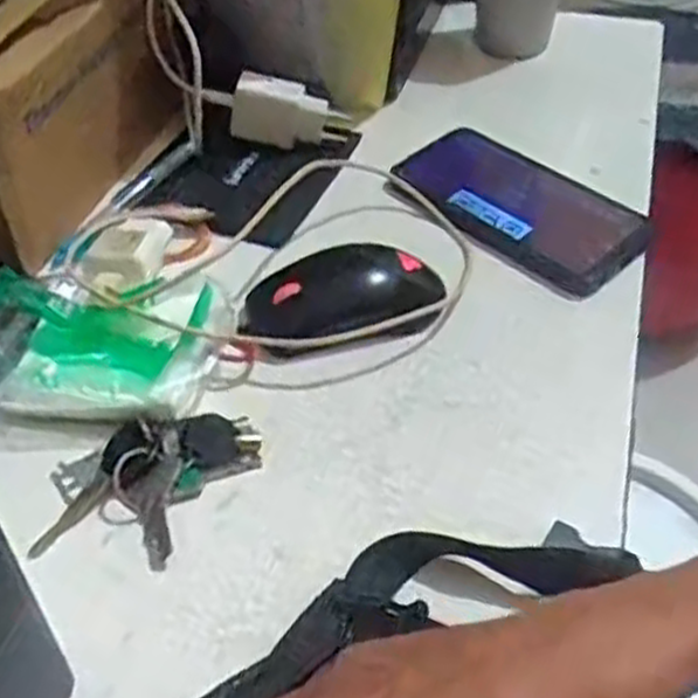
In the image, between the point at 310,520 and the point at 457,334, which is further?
the point at 457,334

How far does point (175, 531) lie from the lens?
1.387ft

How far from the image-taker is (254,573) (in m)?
0.409

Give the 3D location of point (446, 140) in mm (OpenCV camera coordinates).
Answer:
(66, -141, 610)

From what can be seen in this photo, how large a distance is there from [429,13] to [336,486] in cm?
52.2

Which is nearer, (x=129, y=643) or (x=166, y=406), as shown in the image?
(x=129, y=643)

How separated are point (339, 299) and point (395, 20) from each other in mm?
231

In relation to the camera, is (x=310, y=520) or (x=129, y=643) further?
(x=310, y=520)

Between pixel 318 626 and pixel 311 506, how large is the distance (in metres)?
0.090

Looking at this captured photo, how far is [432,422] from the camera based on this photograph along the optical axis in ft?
1.536

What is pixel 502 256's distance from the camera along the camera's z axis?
0.548 meters

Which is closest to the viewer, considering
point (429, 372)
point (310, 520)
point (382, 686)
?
point (382, 686)

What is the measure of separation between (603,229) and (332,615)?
305 millimetres

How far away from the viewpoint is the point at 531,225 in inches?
21.82

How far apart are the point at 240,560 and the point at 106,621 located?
0.062 meters

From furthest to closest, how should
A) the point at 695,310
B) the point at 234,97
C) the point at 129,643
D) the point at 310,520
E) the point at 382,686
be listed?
the point at 695,310
the point at 234,97
the point at 310,520
the point at 129,643
the point at 382,686

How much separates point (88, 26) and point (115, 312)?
0.631ft

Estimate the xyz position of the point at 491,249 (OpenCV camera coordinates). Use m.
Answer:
(0.088, -0.061, 0.554)

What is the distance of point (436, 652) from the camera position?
28.8 centimetres

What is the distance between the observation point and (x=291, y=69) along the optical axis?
639 mm

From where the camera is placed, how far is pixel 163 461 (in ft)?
1.452

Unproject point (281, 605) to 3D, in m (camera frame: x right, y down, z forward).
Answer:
(-0.029, 0.111, 0.397)

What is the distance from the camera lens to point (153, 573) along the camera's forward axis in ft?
1.342
